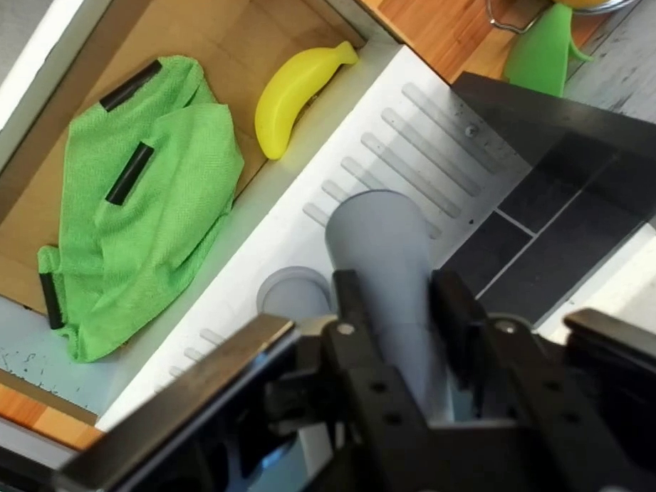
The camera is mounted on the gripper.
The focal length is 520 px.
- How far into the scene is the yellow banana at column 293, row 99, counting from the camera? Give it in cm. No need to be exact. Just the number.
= 37
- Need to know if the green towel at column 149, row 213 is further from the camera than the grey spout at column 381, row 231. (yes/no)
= Yes.
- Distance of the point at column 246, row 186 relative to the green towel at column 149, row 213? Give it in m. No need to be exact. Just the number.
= 0.08
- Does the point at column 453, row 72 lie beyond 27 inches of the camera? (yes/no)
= No.
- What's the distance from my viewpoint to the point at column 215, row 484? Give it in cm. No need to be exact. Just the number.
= 9
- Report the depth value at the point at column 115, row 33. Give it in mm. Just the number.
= 347
